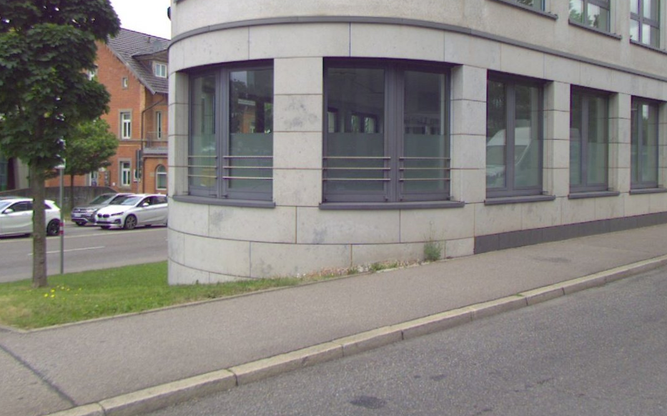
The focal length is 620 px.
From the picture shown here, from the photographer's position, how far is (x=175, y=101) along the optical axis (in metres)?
9.87

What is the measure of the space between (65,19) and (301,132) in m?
6.07

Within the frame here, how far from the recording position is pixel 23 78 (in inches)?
420

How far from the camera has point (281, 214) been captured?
867 centimetres

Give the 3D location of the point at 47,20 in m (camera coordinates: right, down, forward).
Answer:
(-5.51, -3.48, 11.51)

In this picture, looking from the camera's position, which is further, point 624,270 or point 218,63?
point 218,63

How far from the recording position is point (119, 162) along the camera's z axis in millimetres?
42750

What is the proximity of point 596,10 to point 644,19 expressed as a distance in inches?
66.4

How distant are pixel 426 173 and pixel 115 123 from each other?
37868mm

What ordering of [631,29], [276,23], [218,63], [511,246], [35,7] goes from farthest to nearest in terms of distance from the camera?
[631,29]
[35,7]
[511,246]
[218,63]
[276,23]

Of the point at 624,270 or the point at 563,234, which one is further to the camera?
the point at 563,234

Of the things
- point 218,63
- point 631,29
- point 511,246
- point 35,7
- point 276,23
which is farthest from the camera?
point 631,29

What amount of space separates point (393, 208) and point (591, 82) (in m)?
5.59

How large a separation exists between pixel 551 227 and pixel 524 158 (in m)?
1.26

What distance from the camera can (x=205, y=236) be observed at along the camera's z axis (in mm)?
9311

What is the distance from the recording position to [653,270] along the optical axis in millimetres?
8747

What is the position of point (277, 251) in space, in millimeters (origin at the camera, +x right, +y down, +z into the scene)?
(-787, 571, 8725)

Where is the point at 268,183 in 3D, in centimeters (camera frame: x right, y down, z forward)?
(-94, -34, 893)

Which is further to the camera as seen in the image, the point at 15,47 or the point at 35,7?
the point at 35,7

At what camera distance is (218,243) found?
9.12m

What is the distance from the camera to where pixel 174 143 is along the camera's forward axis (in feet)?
32.7

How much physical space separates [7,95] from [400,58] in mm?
7320

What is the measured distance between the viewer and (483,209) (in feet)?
31.5
